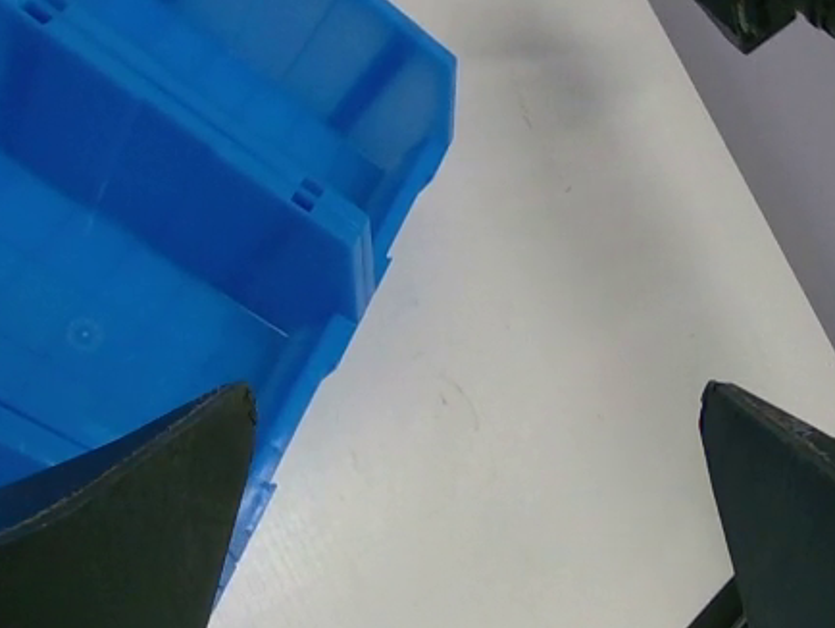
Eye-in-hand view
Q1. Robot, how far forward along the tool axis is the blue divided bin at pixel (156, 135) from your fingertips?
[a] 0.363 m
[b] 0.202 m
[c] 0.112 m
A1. [b]

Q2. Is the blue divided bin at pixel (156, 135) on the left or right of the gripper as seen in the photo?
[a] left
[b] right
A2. [a]

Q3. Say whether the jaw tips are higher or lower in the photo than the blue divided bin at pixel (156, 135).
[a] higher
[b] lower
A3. [b]

